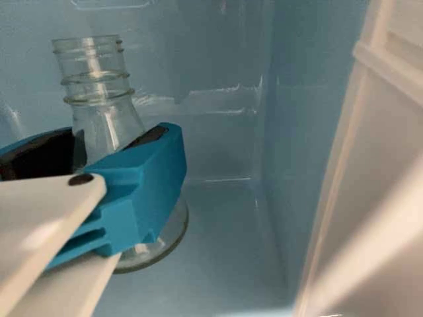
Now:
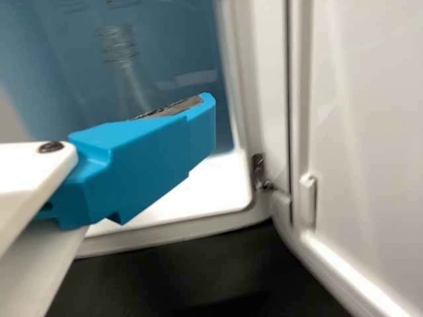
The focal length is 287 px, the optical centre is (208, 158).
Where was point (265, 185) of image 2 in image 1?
out of view
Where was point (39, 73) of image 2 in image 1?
out of view
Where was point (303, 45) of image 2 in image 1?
out of view
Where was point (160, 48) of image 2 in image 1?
[144, 45]
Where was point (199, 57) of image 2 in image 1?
[209, 73]
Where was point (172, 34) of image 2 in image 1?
[170, 25]
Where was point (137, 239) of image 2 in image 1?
out of view
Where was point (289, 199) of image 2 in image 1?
out of view
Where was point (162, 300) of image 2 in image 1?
out of view
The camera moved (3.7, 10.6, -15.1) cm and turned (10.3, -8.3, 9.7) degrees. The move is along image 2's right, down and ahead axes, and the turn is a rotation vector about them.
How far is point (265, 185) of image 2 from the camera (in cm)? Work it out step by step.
Same point in image 1: out of view, so can't triangulate
Depth by eye: about 21.4 cm
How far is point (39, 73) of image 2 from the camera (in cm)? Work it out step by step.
Same point in image 1: out of view, so can't triangulate
Depth by eye: about 32.5 cm
